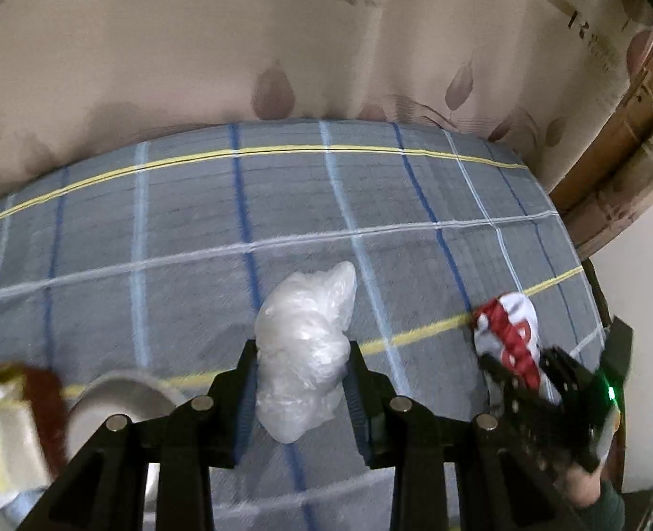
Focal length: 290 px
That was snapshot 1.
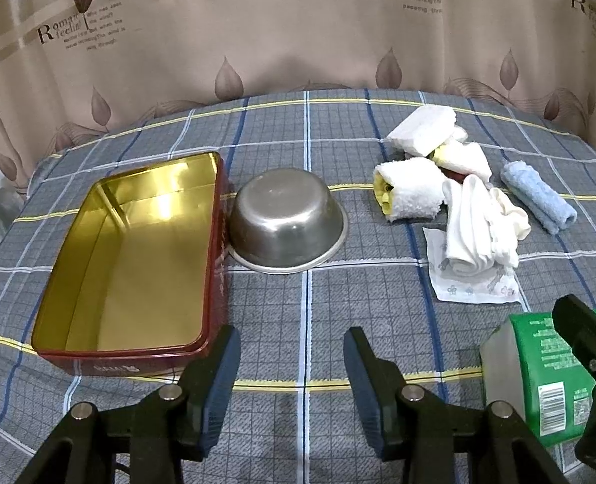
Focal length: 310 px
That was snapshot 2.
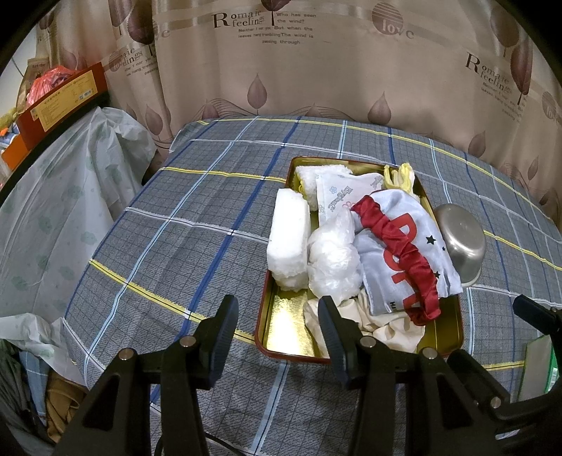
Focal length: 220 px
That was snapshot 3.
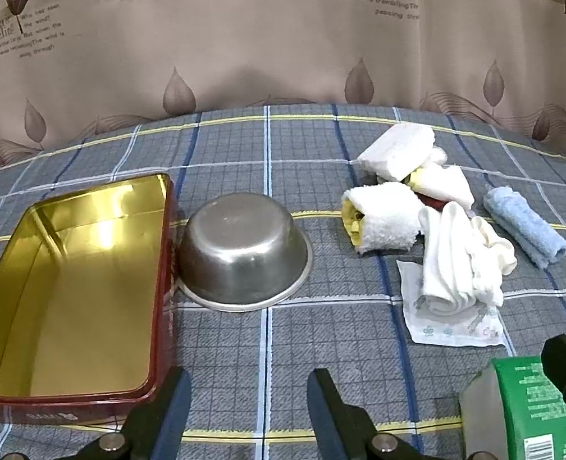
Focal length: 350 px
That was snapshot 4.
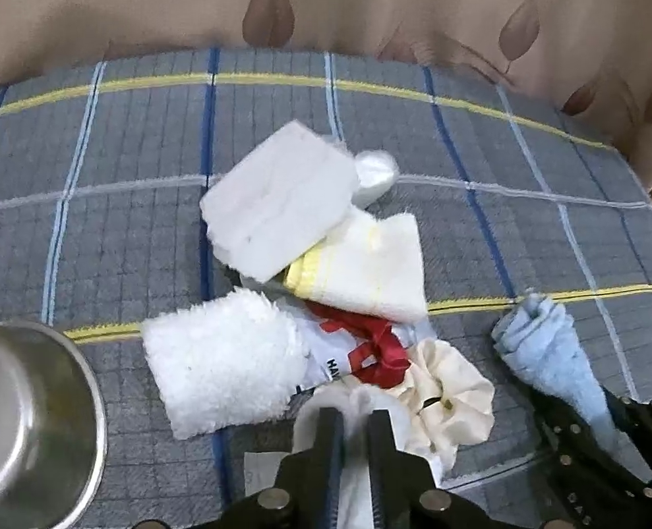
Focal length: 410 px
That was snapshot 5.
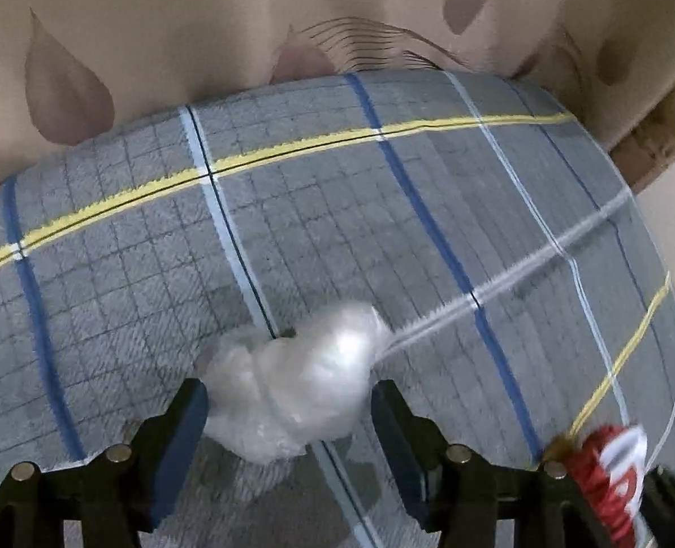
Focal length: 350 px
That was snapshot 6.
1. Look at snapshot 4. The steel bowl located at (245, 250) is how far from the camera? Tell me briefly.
Close to 10.5 in.
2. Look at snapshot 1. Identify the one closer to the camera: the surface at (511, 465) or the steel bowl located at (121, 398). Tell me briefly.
The surface at (511, 465) is closest.
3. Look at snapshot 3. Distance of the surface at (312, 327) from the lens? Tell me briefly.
Depth: 6.8 in.
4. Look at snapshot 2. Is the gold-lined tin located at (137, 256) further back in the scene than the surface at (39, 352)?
Yes
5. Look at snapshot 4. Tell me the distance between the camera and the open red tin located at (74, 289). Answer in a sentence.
The camera is 11.1 in from the open red tin located at (74, 289).
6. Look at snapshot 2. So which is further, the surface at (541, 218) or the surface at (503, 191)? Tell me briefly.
My answer is the surface at (503, 191).
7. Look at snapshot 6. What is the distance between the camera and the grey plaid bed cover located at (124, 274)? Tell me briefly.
Approximately 5.1 in.
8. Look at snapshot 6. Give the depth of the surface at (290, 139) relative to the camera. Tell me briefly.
Depth: 6.8 in.
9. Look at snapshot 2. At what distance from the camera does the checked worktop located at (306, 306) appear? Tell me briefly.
It's about 9.8 in away.
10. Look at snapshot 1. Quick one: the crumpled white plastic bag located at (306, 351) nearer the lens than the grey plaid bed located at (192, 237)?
Yes
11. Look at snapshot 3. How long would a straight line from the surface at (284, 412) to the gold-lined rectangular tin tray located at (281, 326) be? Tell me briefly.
Close to 3.2 in.
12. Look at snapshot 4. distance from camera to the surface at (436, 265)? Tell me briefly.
It's 9.2 in away.
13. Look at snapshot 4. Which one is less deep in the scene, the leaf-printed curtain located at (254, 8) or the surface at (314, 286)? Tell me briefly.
The surface at (314, 286), by the look of it.
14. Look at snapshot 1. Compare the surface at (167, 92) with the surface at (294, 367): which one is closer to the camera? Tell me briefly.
The surface at (294, 367) is the nearer one.
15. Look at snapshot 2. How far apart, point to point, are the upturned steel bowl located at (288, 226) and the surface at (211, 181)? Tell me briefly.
My estimate is 5.7 in.
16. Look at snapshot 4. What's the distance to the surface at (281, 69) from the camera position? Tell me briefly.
It's about 19.5 in away.
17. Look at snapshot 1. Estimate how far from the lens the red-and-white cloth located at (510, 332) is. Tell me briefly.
Estimated at 9.2 in.
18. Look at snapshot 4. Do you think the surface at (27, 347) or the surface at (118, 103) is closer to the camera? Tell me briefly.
It's the surface at (27, 347).
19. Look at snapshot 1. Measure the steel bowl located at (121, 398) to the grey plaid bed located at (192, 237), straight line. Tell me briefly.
About 6.0 in apart.
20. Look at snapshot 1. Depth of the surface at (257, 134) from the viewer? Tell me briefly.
11.4 in or so.
